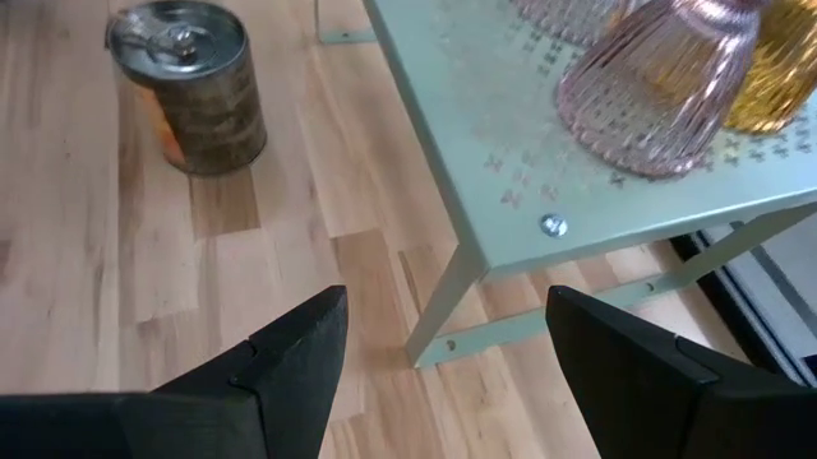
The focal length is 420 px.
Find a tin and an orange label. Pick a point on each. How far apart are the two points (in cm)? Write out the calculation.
Tin: at (176, 42), depth: about 24.2 cm
Orange label: at (171, 147), depth: about 27.4 cm
Gap in the image plane: about 6.0 cm
Depth gap = 27.4 - 24.2 = 3.2 cm
Distance = sqrt(gap in the image plane^2 + depth gap^2) = sqrt(6.0^2 + 3.2^2) = 6.8 cm
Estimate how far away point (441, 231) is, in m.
0.31
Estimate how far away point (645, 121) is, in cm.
15.5
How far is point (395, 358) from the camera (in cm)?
25.9
